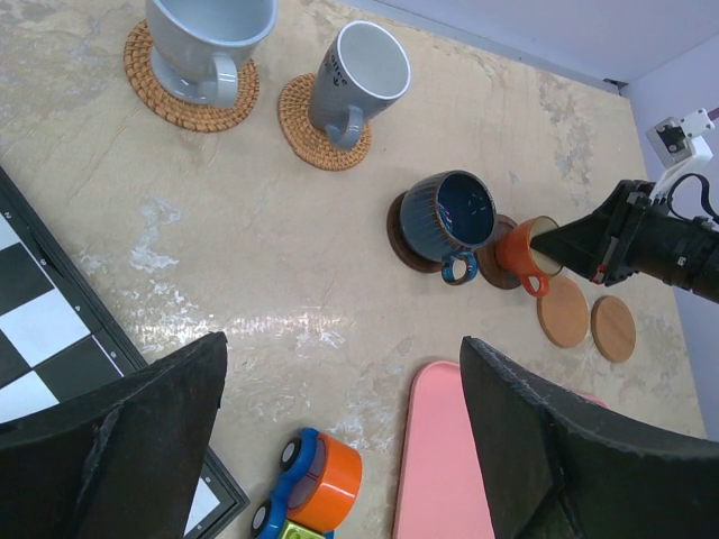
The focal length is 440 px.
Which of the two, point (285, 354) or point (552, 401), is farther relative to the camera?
point (285, 354)

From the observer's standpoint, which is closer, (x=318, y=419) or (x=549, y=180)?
(x=318, y=419)

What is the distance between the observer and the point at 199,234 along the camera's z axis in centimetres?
34.8

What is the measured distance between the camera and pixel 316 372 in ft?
1.227

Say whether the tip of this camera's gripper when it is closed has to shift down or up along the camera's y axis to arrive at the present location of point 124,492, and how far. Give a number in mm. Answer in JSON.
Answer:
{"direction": "down", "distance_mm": 18}

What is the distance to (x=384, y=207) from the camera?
1.458 feet

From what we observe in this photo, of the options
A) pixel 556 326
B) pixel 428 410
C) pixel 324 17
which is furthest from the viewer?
pixel 556 326

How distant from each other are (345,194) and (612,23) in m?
0.507

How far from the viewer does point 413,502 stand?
1.288 feet

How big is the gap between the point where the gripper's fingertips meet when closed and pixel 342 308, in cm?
25.1

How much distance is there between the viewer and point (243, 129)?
38.5 centimetres

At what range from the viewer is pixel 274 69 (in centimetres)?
41.3

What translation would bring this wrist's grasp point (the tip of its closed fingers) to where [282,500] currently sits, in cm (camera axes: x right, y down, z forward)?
(-5.3, 14.2, 16.9)

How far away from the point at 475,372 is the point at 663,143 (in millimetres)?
366

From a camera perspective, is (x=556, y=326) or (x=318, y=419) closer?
(x=318, y=419)

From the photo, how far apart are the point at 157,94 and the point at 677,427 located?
2.537 feet

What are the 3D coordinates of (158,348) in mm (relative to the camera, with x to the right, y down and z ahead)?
(-152, 55, 318)

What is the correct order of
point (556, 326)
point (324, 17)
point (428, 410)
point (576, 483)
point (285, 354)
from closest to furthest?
1. point (576, 483)
2. point (285, 354)
3. point (428, 410)
4. point (324, 17)
5. point (556, 326)

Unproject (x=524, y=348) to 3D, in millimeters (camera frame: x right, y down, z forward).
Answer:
(182, 87, 504)

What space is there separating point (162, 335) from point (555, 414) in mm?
303

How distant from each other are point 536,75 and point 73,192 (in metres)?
0.600

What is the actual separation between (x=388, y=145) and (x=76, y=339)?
0.331m

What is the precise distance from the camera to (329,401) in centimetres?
37.5

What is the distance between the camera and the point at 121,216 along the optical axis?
0.323 meters

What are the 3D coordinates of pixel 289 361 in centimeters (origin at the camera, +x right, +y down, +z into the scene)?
(-6.4, 7.3, 36.4)

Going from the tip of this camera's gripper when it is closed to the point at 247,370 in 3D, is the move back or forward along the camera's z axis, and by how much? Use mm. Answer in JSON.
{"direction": "forward", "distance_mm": 198}

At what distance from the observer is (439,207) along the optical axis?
0.463 m
